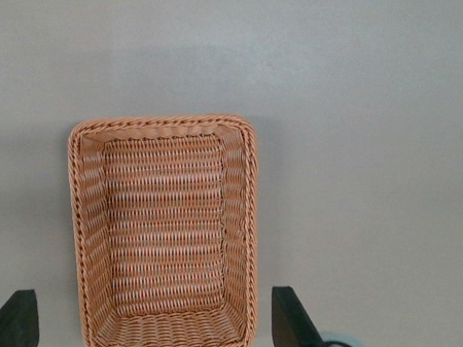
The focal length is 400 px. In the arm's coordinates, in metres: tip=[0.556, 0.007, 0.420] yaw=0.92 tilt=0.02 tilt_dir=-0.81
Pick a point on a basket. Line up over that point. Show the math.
Basket: pixel (164, 186)
Spot straight below the gripper: (171, 153)
Offset right in the image ≈ -0.012 m
Offset up in the image ≈ -0.049 m
Image right, in the arm's axes = (cos(yaw), sin(yaw)) = (cos(0.92), sin(0.92)) = (0.606, 0.796)
Image up, in the arm's axes = (-sin(yaw), cos(yaw)) = (-0.796, 0.606)
Move = offset right × image right + offset up × image up = -0.012 × (0.606, 0.796) + (-0.049) × (-0.796, 0.606) = (0.032, -0.039) m
New position = tip + move = (0.556, 0.007) + (0.032, -0.039) = (0.588, -0.032) m
Distance to move = √(0.032² + (-0.039)²) = 0.050 m
Already lined up (within 0.02 m)? 0.050 ≥ 0.02, so no
